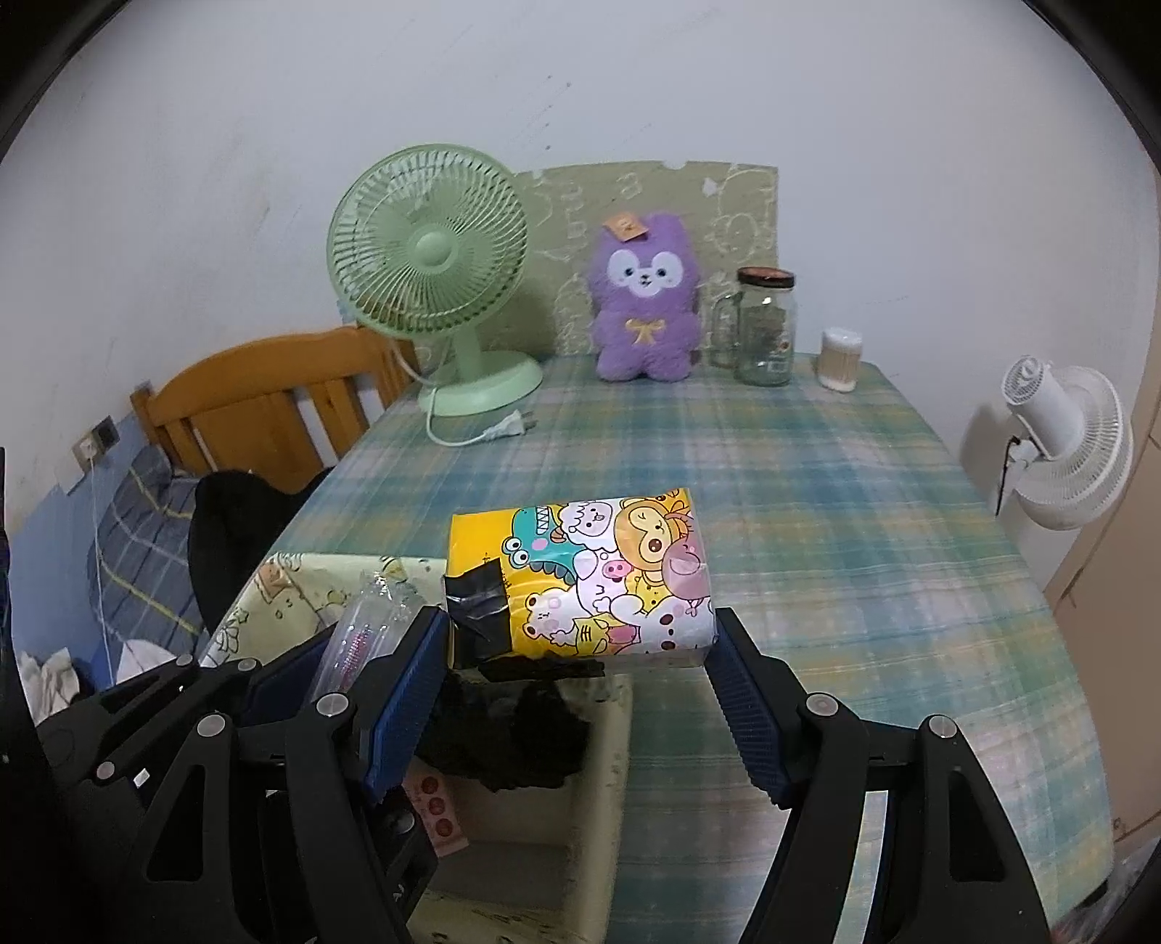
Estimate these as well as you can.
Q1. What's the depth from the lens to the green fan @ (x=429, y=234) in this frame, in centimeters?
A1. Approximately 35.7 centimeters.

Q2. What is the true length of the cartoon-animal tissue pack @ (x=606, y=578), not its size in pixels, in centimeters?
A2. Approximately 7.2 centimeters.

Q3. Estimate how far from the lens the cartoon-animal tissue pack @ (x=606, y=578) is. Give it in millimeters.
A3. Approximately 118 millimeters.

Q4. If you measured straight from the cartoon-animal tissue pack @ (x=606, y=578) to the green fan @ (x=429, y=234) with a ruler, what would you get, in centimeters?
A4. Approximately 39.4 centimeters.

